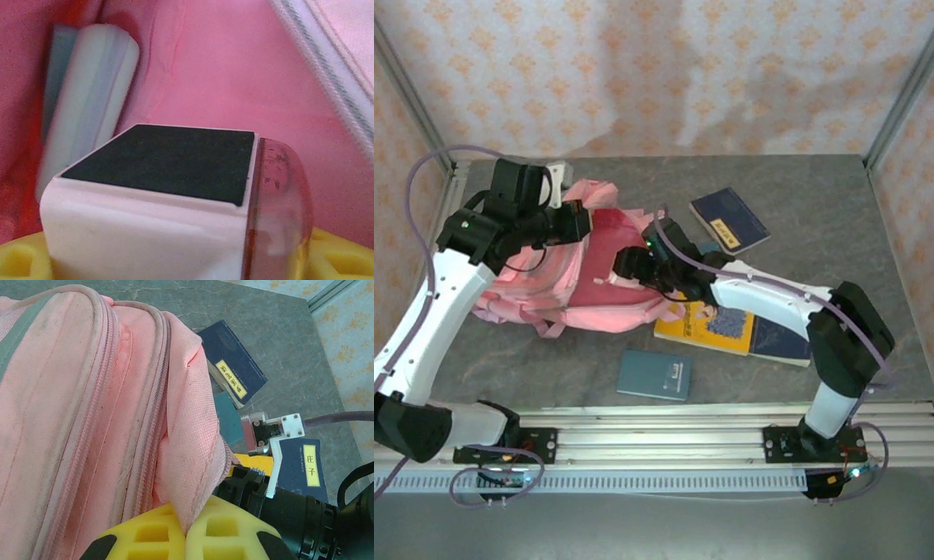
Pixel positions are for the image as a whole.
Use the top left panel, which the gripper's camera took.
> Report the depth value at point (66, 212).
6.2 centimeters
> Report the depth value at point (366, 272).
6.4 centimeters
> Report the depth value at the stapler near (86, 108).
22.0 centimeters
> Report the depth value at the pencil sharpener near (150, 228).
5.7 centimeters
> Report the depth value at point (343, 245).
7.4 centimeters
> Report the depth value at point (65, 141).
22.3 centimeters
